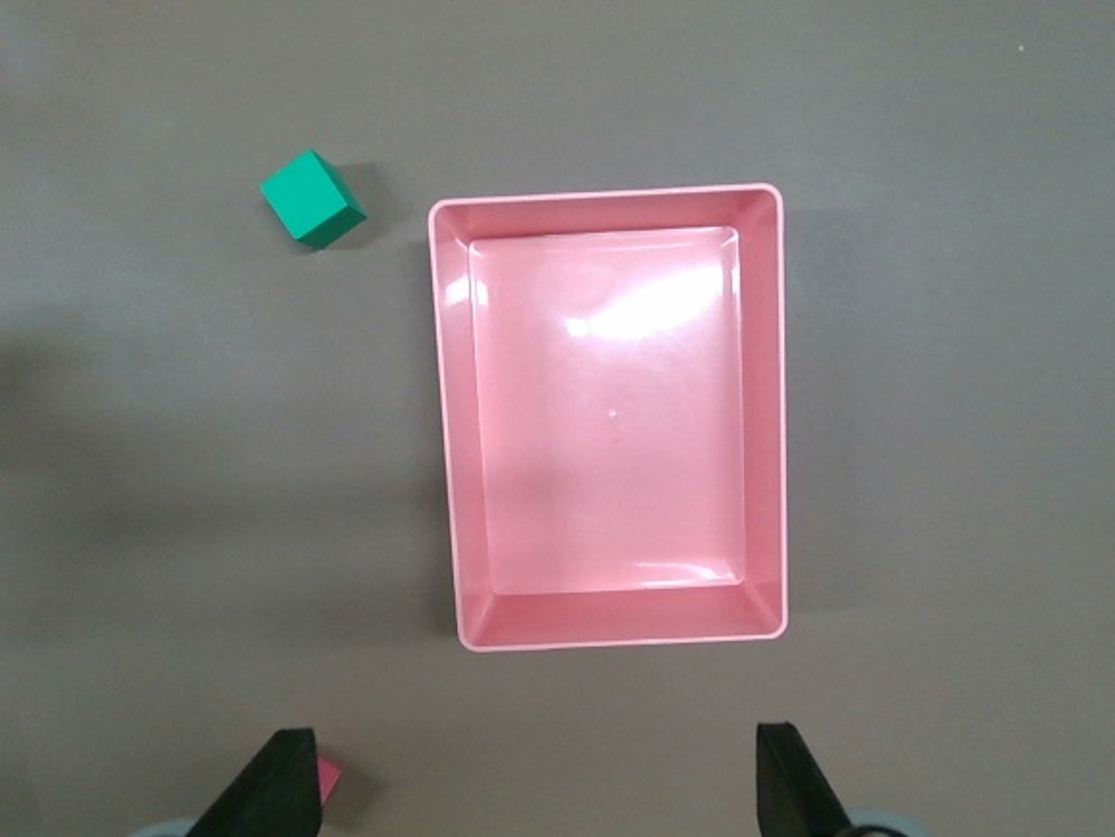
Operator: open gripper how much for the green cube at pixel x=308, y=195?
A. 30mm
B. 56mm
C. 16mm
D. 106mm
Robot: B
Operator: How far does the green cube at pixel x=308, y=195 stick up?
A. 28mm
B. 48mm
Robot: B
